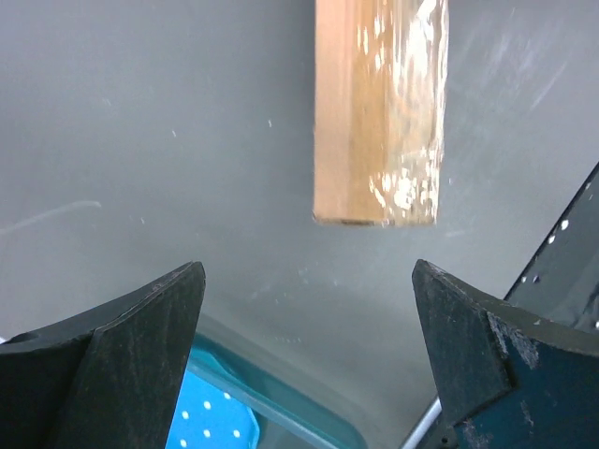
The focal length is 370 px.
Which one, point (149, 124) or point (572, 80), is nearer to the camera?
point (572, 80)

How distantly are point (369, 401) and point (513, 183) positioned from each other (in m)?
0.268

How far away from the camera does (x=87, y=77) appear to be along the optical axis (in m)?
0.402

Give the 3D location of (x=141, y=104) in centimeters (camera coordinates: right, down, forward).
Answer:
(-17.6, -13.1, 39.4)

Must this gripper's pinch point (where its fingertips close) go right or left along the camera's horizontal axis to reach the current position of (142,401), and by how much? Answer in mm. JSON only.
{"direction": "left", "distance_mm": 44}

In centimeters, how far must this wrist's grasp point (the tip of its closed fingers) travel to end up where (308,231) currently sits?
23.1

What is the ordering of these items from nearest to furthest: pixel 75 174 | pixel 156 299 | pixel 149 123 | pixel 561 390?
pixel 561 390 < pixel 156 299 < pixel 149 123 < pixel 75 174

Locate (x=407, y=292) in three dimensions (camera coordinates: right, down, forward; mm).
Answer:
(105, 68, 370)

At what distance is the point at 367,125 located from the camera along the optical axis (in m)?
0.177

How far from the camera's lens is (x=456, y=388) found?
10.7 centimetres

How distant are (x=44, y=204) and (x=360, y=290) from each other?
1.272 ft

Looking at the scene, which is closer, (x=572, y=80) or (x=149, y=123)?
(x=572, y=80)

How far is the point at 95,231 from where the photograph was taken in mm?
428

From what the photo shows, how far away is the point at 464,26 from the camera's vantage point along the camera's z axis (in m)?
0.325

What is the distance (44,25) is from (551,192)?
555mm

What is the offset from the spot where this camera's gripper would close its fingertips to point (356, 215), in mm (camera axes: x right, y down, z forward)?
(25, -24, 35)

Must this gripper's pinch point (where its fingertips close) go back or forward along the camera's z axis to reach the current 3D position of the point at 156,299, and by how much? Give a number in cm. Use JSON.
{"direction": "back", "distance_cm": 4.4}

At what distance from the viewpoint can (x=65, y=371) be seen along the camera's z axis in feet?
0.220

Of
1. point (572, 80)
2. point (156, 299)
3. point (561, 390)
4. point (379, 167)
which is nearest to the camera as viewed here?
point (561, 390)

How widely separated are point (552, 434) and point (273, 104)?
0.349m

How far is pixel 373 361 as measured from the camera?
387 millimetres

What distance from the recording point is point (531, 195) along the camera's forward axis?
0.335 meters

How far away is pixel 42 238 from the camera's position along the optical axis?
44.4cm

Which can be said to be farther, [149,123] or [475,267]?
[149,123]

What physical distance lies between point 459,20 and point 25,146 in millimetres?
490

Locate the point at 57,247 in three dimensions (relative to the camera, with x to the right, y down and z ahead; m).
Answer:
(-0.301, 0.027, 0.442)

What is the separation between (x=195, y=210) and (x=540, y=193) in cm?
34.4
